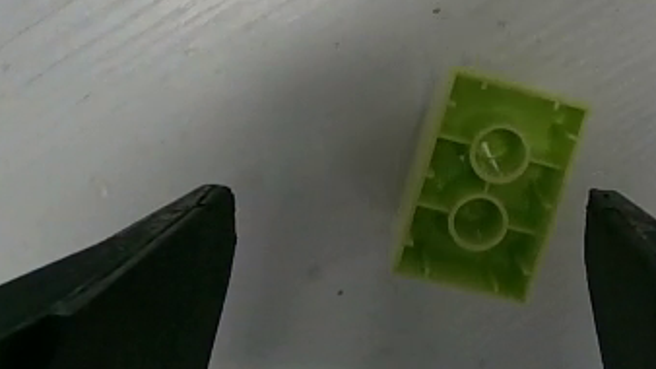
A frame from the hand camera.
Confirm or deny: the lime lego is wider than 6 centimetres. Yes or no?
No
what length is the lime lego
Roughly is fine.
5 centimetres
